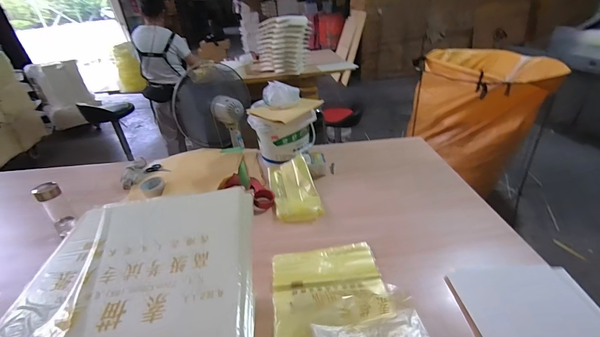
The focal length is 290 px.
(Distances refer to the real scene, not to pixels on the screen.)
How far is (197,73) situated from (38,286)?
7.331ft

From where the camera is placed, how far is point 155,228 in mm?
442

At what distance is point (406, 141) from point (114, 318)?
1.298 m

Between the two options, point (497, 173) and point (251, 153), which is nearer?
point (251, 153)

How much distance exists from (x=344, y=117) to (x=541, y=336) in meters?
1.797

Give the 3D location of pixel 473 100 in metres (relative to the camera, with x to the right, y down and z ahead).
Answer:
(0.969, -0.377, 1.596)

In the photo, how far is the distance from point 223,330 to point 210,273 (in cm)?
8.1

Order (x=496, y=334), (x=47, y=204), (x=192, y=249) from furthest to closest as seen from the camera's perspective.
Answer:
(x=47, y=204) > (x=496, y=334) > (x=192, y=249)

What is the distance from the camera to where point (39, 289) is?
353mm

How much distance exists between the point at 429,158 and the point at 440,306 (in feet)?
1.875

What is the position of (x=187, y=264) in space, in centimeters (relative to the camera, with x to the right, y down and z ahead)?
(-14.9, 12.7, 38.0)

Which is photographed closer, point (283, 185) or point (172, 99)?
point (283, 185)

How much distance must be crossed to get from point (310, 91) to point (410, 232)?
1.972 meters

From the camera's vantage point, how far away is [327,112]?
2.454m

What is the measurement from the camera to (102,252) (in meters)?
0.406

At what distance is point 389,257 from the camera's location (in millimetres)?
1035

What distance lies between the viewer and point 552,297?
2.294ft

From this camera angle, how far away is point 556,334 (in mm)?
676

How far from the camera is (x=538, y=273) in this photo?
0.739 m

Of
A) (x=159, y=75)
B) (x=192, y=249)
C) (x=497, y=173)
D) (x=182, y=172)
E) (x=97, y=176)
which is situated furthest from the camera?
(x=159, y=75)

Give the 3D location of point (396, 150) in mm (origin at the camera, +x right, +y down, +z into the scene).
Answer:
(443, -84, 1320)

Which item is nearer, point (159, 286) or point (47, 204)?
point (159, 286)

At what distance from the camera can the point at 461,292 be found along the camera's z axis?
2.906 ft
